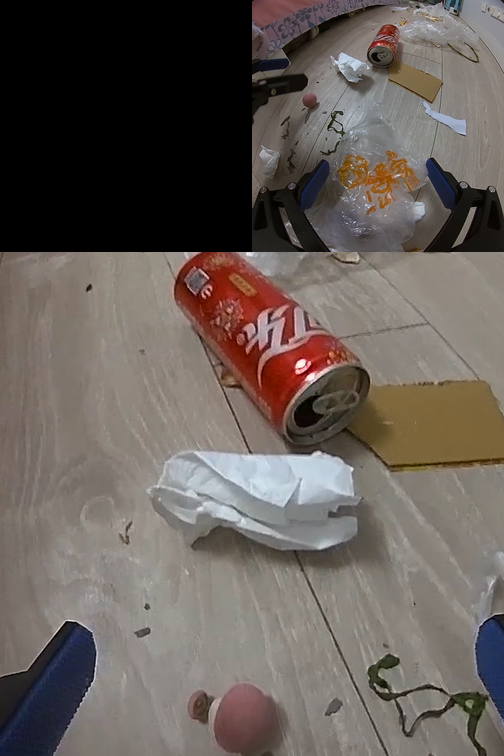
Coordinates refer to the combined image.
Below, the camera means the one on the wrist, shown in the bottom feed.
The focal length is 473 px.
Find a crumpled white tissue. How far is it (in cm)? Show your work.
Location: (262, 501)
Endpoints: (151, 501), (360, 502)
Size in pixels = √((360 - 151)² + (502 - 501)²) = 209 px
Actual size ≈ 8.7 cm
Depth = focal length · actual size / size in pixels = 473 · 8.7 / 209 = 19.7 cm
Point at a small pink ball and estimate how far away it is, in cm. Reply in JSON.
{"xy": [245, 717], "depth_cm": 17.2}
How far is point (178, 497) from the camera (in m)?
0.191
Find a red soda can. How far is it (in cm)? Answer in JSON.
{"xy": [270, 344], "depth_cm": 23.0}
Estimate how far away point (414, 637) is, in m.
0.196
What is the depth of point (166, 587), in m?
0.208
